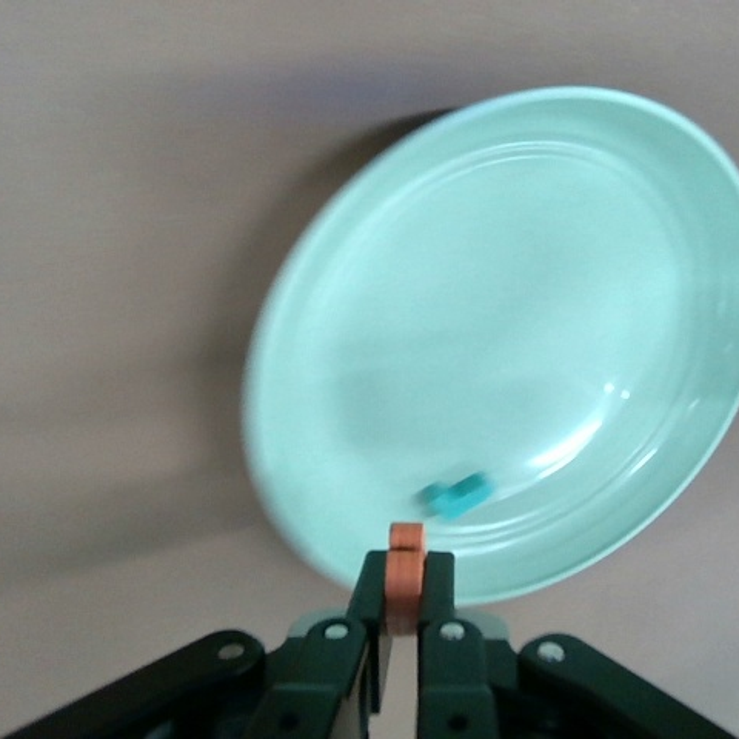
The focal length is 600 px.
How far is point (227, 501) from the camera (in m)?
0.217
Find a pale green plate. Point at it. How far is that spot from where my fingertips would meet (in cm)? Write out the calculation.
Where the fingertips would meet: pixel (412, 588), depth: about 16.4 cm
Pale green plate: pixel (525, 304), depth: about 21.7 cm
Ahead = object depth - fingertip depth = 21.7 - 16.4 = 5.3 cm
Right of the fingertips: about 3.8 cm
Down from the fingertips: about -8.4 cm
Straight-line distance = sqrt(ahead^2 + right^2 + down^2) = sqrt(5.3^2 + 3.8^2 + (-8.4)^2) = 10.6 cm
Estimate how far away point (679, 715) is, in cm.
9.4
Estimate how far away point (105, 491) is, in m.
0.199
